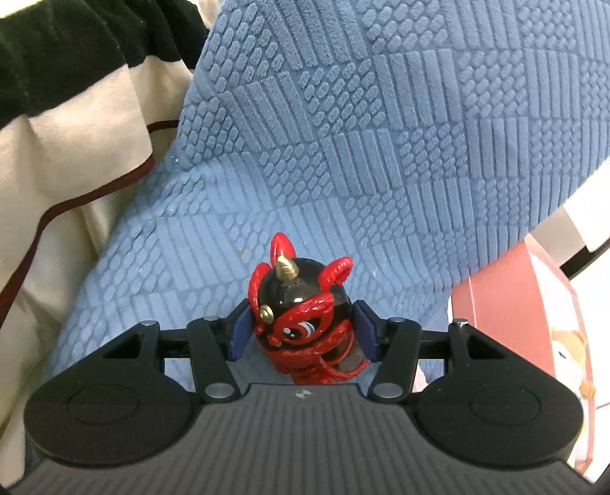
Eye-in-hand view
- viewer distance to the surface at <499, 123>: 19 centimeters
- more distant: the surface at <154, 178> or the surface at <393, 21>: the surface at <154, 178>
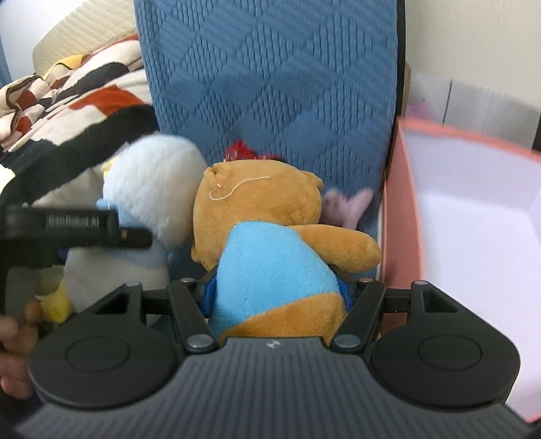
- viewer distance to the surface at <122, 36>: 80 centimeters
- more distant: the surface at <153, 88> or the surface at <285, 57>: the surface at <153, 88>
